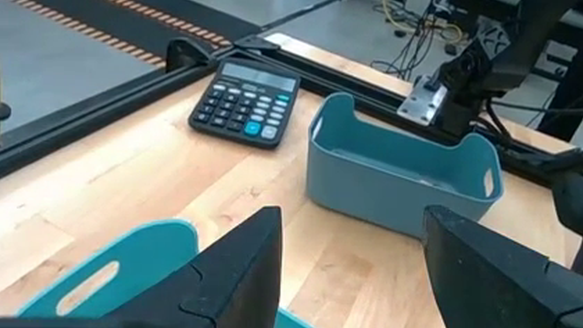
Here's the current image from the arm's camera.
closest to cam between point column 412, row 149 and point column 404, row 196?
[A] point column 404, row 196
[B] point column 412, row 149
[A]
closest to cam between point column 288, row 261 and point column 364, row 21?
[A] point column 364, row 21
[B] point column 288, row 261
[B]
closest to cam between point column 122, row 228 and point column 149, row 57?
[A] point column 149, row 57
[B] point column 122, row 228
[B]
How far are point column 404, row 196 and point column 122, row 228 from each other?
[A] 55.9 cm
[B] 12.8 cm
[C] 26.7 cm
[C]
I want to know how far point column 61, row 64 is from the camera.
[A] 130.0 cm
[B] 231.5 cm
[B]
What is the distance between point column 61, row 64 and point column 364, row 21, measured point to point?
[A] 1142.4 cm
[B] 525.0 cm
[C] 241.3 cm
[C]
